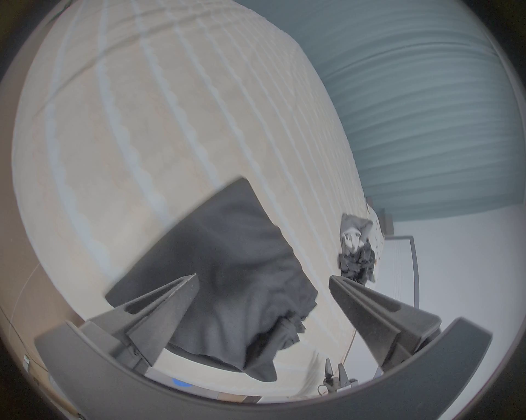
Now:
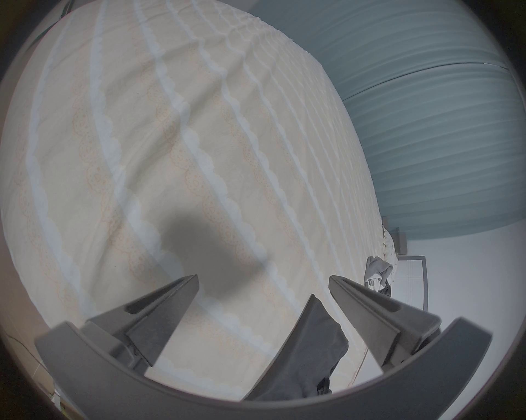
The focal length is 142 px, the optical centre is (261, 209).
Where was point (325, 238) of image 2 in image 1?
[263, 135]
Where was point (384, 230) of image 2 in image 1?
[367, 204]
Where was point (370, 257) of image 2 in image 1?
[346, 214]
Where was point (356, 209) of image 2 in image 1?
[320, 149]
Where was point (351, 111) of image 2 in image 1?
[331, 89]
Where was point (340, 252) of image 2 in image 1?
[290, 167]
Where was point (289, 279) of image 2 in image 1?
[198, 135]
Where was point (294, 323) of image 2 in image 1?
[204, 197]
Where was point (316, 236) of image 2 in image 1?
[247, 124]
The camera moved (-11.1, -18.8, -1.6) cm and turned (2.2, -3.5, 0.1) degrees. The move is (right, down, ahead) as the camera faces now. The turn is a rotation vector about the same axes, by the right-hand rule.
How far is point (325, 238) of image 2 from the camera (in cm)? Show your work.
Same point in image 1: (263, 135)
Lens distortion: too large to triangulate
Estimated depth: about 27.0 cm
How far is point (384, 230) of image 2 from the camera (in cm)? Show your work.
Same point in image 1: (367, 204)
Lens distortion: too large to triangulate
Estimated depth: about 108.3 cm
